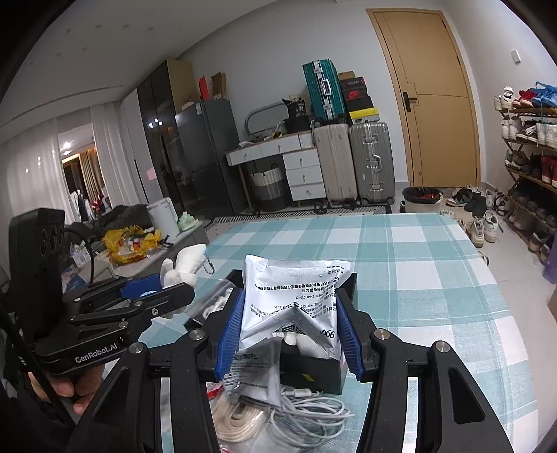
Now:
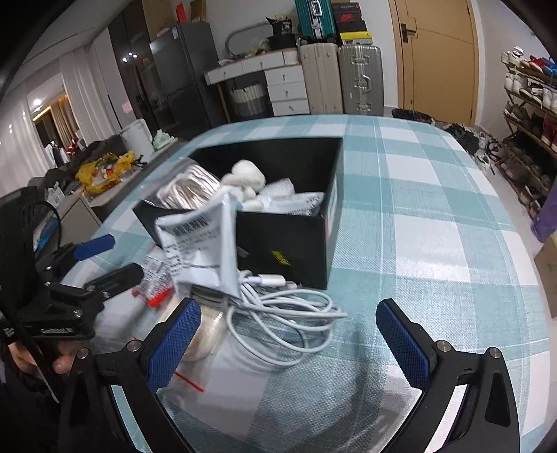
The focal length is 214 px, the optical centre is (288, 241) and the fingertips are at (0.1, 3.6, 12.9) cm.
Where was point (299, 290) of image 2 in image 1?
[321, 398]
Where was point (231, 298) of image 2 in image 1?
[274, 406]
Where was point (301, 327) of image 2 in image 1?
[322, 424]
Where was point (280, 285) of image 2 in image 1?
[308, 396]
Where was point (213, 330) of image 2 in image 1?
[256, 422]
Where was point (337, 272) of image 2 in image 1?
[349, 380]
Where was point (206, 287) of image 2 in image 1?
[256, 399]
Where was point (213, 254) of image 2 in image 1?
[261, 378]
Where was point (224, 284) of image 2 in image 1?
[270, 399]
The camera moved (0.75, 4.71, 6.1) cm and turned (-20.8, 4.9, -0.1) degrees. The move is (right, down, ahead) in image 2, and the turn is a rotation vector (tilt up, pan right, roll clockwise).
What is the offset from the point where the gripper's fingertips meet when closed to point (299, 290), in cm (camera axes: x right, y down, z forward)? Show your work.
Match in image 1: (321, 398)
Lens distortion: too large to triangulate
Estimated depth ≈ 15.1 cm
Right of the camera = (x − centre x) × depth / focal length = (299 − 288) × 15.1 / 214 = 0.8 cm
Down from the camera = (y − centre y) × depth / focal length = (290 − 241) × 15.1 / 214 = 3.5 cm
Offset = (right, down, depth) − fingertips = (0.8, 3.5, 15.1) − (0.1, 3.6, 12.9) = (0.7, -0.1, 2.2) cm
Is that point where the fingertips would close? no
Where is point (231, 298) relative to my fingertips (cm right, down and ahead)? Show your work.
Match in image 1: (274, 406)
Lens distortion: large, but it mostly cancels out here
With the camera's turn undone = (274, 406) rotated by (20.8, -4.9, 0.1) degrees = (259, 306)
Parallax in x = 259 − 231 = 28 px
Pixels from centre = 259 − 288 = -29 px
Depth = (focal length × move right − pixels from centre × move ahead) / parallax = (214 × 0.75 − (-29) × 6.1) / 28 = (160.5 − (-176.9)) / 28 = 337.4 / 28 = 12.0 cm
Right of the camera ≈ -3.4 cm
Down from the camera ≈ 3.3 cm
Offset = (right, down, depth) − fingertips = (-3.4, 3.3, 12.0) − (0.1, 3.6, 12.9) = (-3.5, -0.3, -0.9) cm
Is that point where the fingertips would close? maybe
